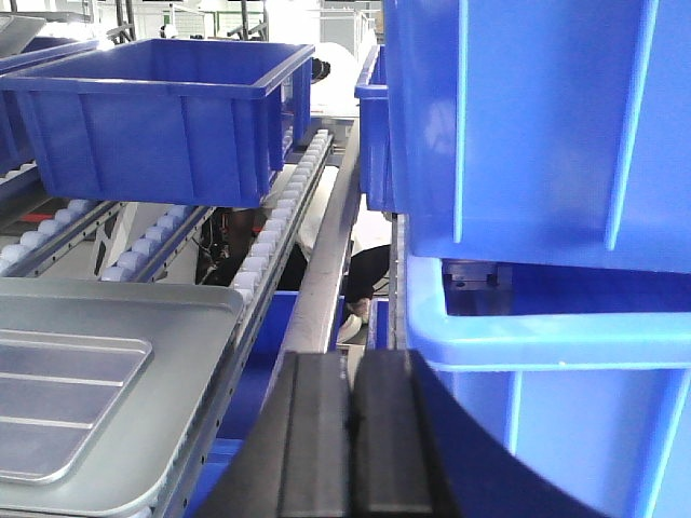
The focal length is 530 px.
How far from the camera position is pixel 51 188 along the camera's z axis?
2.442 ft

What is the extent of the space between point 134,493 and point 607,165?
12.50 inches

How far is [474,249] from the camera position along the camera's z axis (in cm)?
27.5

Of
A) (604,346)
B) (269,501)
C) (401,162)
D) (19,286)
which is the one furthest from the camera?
(19,286)

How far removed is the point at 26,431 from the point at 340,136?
890 millimetres

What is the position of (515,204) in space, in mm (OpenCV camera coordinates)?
(83, -18, 262)

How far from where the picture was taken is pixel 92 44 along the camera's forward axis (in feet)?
3.15

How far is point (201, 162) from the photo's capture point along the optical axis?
0.71 meters

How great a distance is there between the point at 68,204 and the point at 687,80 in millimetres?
755

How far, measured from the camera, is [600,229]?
25.7cm

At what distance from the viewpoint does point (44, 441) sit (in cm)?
35.7

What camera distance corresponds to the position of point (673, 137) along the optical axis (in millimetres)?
232

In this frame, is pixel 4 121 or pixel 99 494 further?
pixel 4 121

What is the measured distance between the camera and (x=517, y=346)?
22.0cm

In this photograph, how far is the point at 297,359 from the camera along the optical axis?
10.4 centimetres

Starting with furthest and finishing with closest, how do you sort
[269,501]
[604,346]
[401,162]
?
[401,162] → [604,346] → [269,501]

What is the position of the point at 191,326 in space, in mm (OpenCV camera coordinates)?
(-139, 78, 479)

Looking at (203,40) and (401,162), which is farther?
(203,40)

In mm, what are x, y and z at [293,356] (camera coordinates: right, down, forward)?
(-11, 23, 106)

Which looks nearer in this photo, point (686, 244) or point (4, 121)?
point (686, 244)

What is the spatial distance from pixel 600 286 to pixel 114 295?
0.48m

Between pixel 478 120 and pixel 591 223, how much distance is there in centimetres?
7.5

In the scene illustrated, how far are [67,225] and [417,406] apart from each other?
2.412ft
